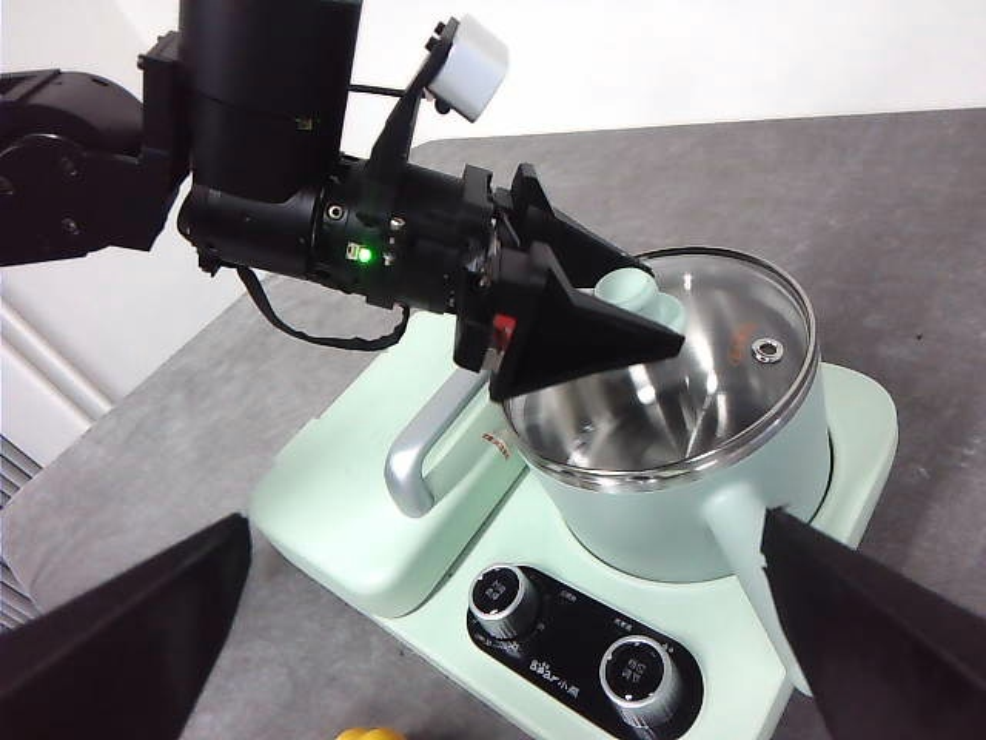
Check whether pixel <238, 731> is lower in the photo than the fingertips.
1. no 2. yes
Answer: 2
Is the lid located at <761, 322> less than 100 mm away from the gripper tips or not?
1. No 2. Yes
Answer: 1
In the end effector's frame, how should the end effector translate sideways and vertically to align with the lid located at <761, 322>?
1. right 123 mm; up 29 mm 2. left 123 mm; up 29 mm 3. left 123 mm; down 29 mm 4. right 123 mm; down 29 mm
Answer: 4
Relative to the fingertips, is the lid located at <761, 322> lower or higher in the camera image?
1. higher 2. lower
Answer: 1
